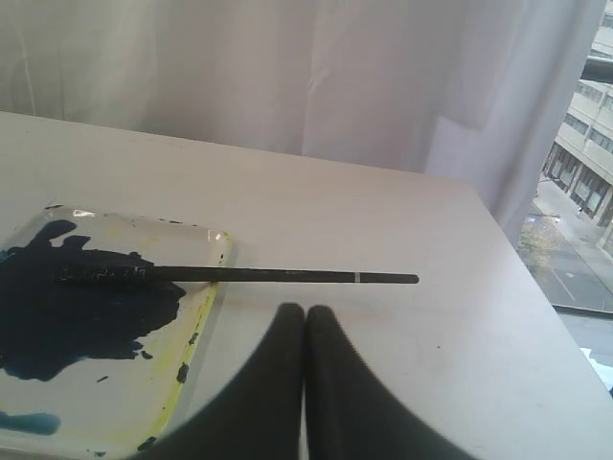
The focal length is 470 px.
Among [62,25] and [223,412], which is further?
[62,25]

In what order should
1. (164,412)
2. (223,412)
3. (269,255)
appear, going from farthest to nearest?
(269,255) > (164,412) > (223,412)

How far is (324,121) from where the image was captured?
782 millimetres

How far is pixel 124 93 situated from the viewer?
0.772 meters

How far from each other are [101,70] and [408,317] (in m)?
0.614

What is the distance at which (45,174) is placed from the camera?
59.6 cm

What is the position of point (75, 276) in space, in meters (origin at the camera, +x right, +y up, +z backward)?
(-0.204, -0.062, -0.423)

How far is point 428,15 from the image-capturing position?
0.701 metres

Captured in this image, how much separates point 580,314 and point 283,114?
1469mm

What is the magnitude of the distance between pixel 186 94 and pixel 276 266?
1.313 feet

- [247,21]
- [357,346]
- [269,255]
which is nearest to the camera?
[357,346]

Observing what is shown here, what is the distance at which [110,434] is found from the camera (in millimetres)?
303

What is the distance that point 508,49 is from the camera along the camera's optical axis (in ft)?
2.354

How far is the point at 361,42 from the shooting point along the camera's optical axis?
72.2cm

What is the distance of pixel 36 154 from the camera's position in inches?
25.42

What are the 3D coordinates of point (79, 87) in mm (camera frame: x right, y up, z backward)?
(-366, 192, -771)

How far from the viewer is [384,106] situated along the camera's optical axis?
76.8 cm

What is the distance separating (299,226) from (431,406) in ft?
0.896

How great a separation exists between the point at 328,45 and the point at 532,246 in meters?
1.723

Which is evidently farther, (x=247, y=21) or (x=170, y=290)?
(x=247, y=21)

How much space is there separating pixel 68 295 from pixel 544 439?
0.388 m

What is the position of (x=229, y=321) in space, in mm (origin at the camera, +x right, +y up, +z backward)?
(-65, -100, -410)

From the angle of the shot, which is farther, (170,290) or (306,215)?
(306,215)
